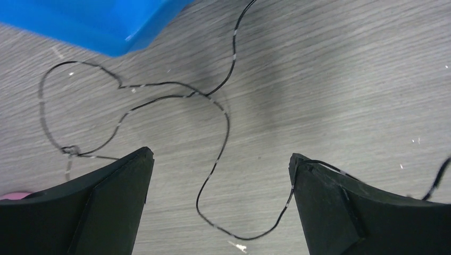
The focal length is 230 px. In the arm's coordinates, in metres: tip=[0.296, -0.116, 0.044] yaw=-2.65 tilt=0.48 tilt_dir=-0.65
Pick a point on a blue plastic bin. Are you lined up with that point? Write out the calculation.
Blue plastic bin: pixel (113, 26)
Where the gripper would land: (230, 132)
Offset right in the picture: about -0.042 m
Offset up in the picture: about 0.078 m
Picture right, in the arm's axes = (cos(yaw), sin(yaw)) = (cos(-2.65), sin(-2.65)) = (-0.882, -0.472)
Picture up, in the arm's axes = (-sin(yaw), cos(yaw)) = (0.472, -0.882)
Move = offset right * picture right + offset up * picture up = -0.042 * (-0.882, -0.472) + 0.078 * (0.472, -0.882) = (0.074, -0.049) m
Goal = tip + move = (0.296, -0.116) + (0.074, -0.049) = (0.370, -0.165) m
Distance to move = sqrt(0.074^2 + (-0.049)^2) = 0.089 m
Lined up (within 0.02 m)? 0.089 >= 0.02, so no
